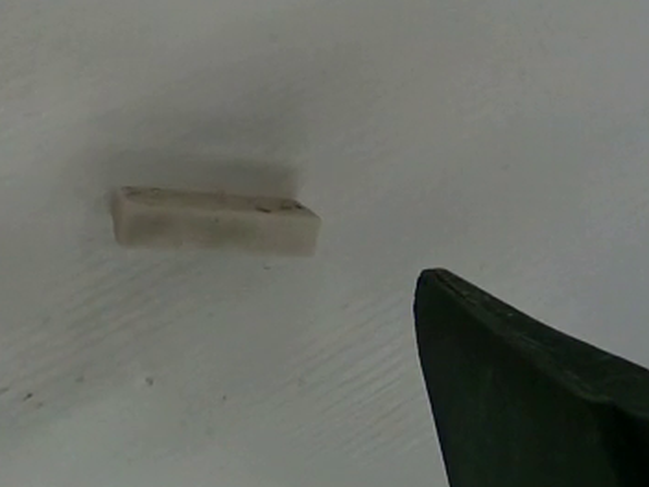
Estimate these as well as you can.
Guess how far the point at [56, 382] is from the lens. (Unit: cm) Answer in a sentence.
The point at [56, 382] appears at a camera distance of 20.2 cm.
Is the point at [419, 21] less than 10 cm from the camera? Yes or no?
No
please estimate depth for the point at [424, 37]
(Unit: cm) Answer in a sentence.
Along the camera's viewing axis, the point at [424, 37] is 21.3 cm out.
